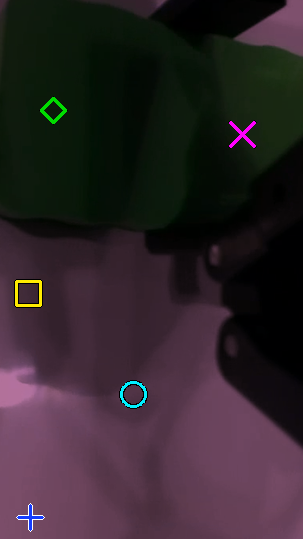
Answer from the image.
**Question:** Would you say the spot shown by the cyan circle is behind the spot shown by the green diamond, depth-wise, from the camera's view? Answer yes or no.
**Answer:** yes

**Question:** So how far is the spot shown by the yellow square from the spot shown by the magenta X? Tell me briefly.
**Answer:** approx 2.8in

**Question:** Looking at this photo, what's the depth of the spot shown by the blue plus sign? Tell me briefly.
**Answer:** 5.8in, roughly.

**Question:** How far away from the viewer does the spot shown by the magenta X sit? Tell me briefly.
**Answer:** The depth is 6.1in.

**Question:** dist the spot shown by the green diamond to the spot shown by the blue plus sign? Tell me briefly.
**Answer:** It's about 4.0in.

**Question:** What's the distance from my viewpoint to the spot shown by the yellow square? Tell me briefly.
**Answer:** Approximately 6.0in.

